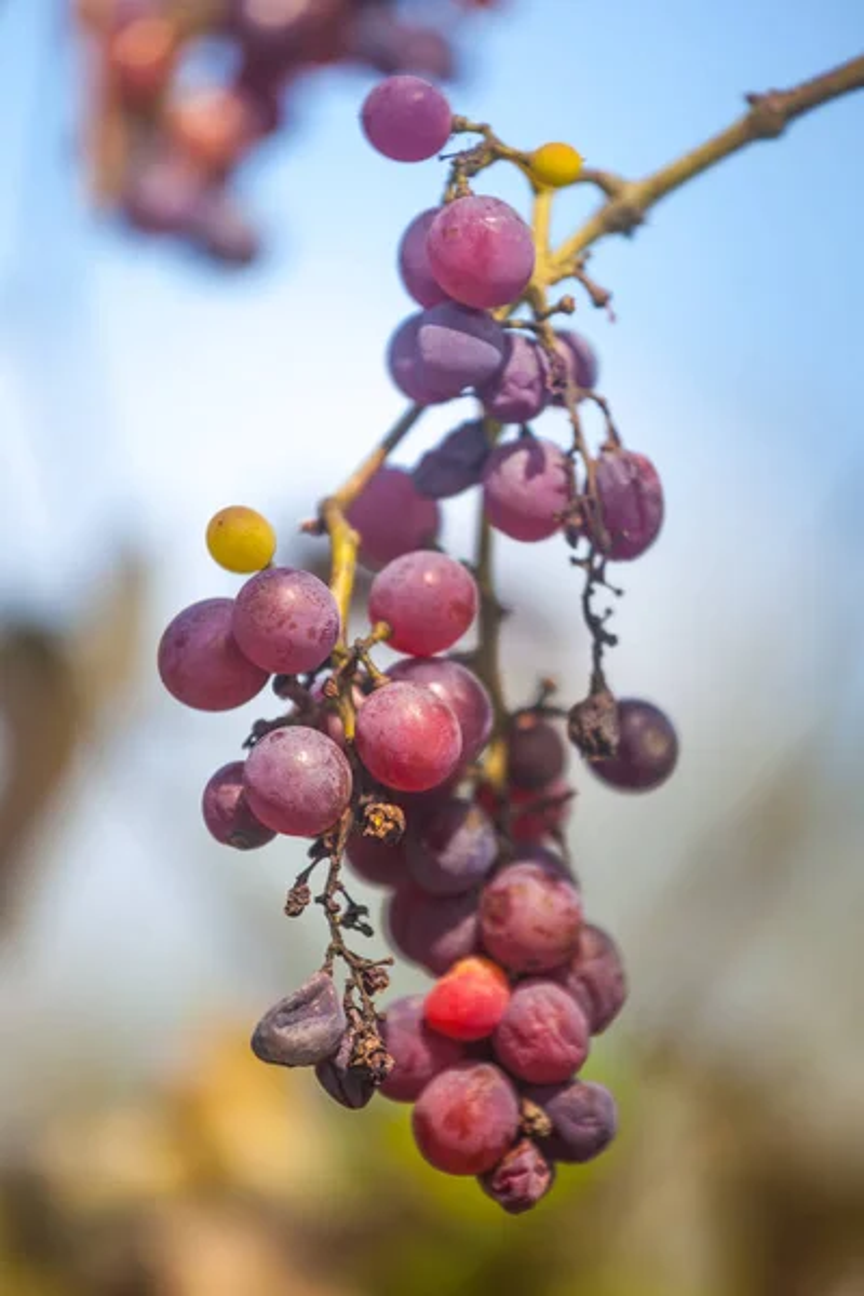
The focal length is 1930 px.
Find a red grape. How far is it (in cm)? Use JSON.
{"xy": [208, 659], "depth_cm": 28.2}
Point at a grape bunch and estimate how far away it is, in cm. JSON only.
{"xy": [443, 698], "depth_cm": 29.1}
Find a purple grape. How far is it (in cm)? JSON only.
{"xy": [480, 251], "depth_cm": 27.5}
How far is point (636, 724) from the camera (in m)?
0.314
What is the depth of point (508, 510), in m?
0.299
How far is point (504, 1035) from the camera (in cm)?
30.7
